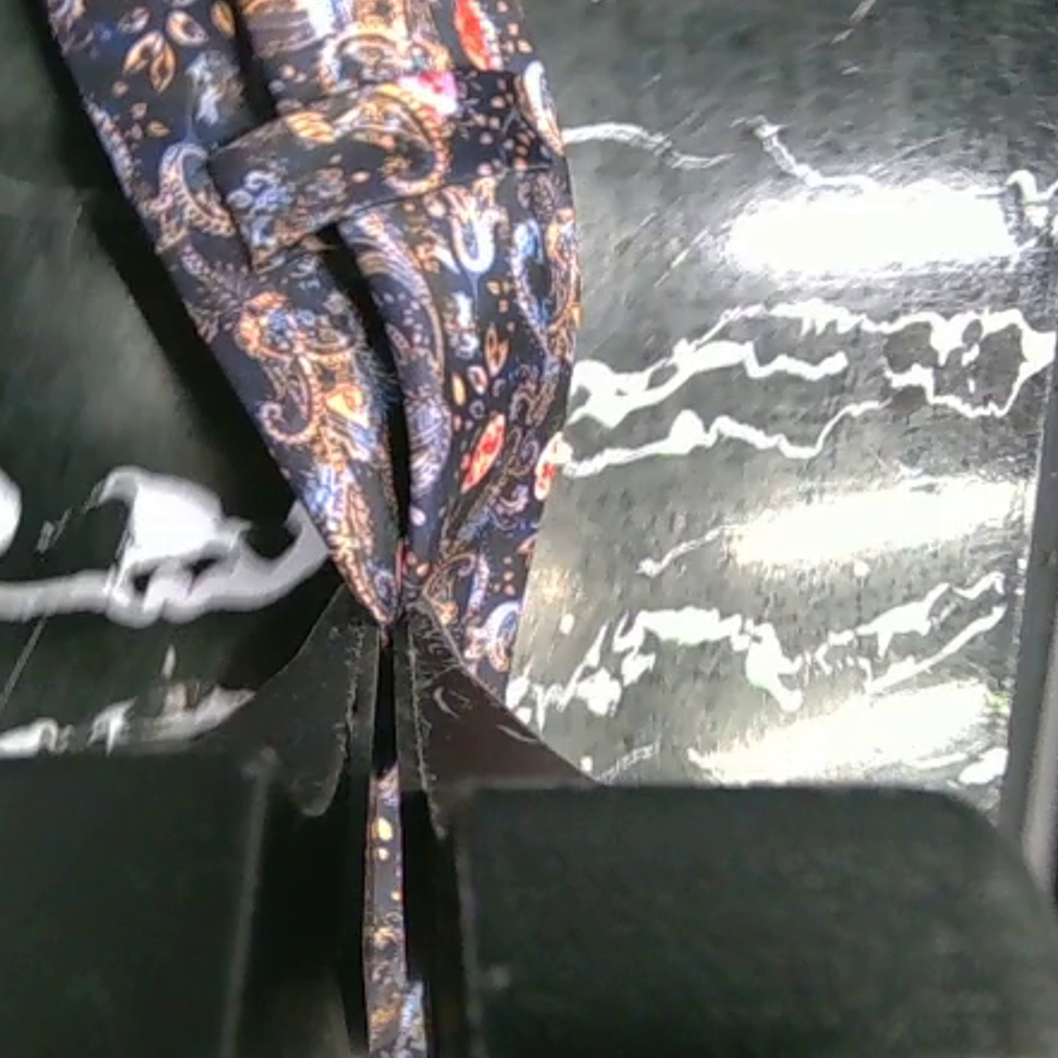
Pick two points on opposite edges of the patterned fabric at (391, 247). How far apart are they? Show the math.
Actual size ≈ 5.9 cm
Opposite edges: (196, 322), (566, 182)
Size in pixels = √((566 − 196)² + (322 − 182)²) = 396 px
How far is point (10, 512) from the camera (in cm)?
14.0
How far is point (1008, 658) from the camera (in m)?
0.231
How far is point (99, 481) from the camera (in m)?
0.144
